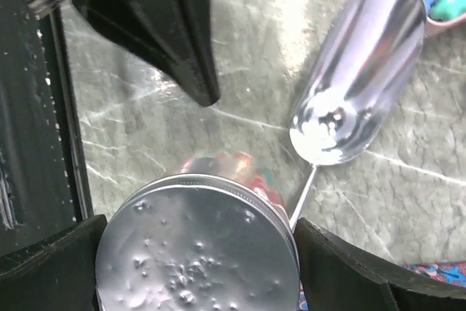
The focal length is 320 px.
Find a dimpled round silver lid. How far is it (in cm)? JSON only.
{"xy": [197, 270], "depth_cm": 12.6}
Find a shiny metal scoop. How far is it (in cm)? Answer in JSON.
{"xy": [372, 47], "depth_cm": 18.5}
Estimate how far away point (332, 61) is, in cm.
19.7
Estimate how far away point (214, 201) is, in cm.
12.2
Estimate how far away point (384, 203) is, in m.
0.256
